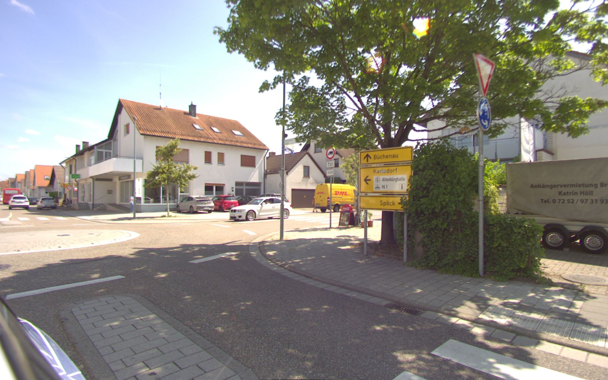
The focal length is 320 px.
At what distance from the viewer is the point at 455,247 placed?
21.4 feet

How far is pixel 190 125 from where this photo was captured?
3373 centimetres

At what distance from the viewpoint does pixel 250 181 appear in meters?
34.8

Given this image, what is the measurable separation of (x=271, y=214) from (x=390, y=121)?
1106cm

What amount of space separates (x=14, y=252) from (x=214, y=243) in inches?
198

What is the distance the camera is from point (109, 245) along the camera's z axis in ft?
30.7

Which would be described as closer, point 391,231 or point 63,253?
point 63,253

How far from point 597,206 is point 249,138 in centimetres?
3297

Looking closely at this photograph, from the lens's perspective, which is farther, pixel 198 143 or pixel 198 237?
pixel 198 143

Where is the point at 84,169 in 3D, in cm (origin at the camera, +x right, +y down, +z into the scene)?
(-2697, -241, 3966)

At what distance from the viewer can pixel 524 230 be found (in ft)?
18.7

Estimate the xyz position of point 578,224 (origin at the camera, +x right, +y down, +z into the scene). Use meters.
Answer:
(7.12, 0.87, 8.05)

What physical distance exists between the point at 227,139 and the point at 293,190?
28.9 feet

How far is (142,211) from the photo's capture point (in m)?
27.9

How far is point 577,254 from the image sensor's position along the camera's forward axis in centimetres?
774

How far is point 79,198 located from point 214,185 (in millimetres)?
21930

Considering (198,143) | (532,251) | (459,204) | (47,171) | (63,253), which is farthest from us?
(47,171)

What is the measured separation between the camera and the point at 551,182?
333 inches

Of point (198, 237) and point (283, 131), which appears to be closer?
point (283, 131)

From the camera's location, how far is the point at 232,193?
33.3 metres

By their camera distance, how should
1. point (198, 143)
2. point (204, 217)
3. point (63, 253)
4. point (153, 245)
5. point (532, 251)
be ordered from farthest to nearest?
point (198, 143) → point (204, 217) → point (153, 245) → point (63, 253) → point (532, 251)

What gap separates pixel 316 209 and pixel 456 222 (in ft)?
75.2

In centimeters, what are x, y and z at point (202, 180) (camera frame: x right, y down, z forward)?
(-955, -75, 3109)
